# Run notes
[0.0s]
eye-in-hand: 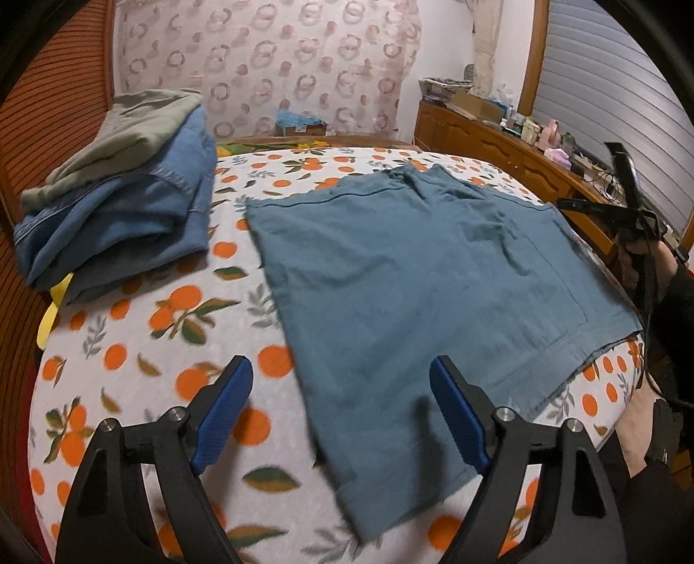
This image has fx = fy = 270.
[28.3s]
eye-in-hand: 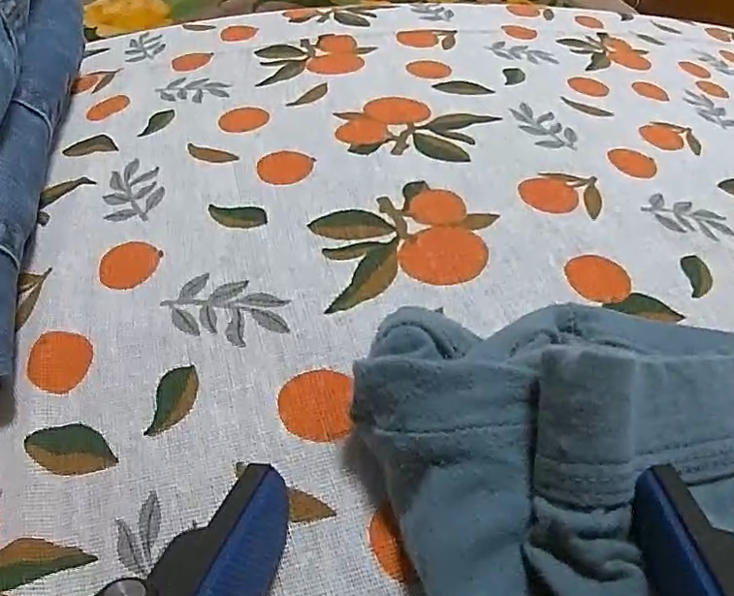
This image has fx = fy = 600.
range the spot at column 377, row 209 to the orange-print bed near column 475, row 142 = 5.7 centimetres
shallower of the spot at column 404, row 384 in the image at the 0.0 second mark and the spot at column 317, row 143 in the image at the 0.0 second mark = the spot at column 404, row 384 in the image at the 0.0 second mark
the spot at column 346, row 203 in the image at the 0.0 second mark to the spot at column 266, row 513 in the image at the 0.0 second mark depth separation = 16.5 centimetres
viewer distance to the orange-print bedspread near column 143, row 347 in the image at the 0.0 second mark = 13.2 centimetres
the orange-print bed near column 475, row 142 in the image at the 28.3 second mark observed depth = 22.1 centimetres
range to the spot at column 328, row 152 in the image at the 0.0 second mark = 35.9 centimetres
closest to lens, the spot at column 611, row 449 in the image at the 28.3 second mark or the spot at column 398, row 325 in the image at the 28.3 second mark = the spot at column 611, row 449 in the image at the 28.3 second mark
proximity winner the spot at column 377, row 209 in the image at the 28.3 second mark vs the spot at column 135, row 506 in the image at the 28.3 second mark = the spot at column 135, row 506 in the image at the 28.3 second mark
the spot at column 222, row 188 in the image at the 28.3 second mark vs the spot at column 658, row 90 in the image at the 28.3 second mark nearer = the spot at column 222, row 188 in the image at the 28.3 second mark
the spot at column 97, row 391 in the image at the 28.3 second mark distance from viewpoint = 14.3 centimetres
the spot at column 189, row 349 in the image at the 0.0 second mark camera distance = 13.7 centimetres
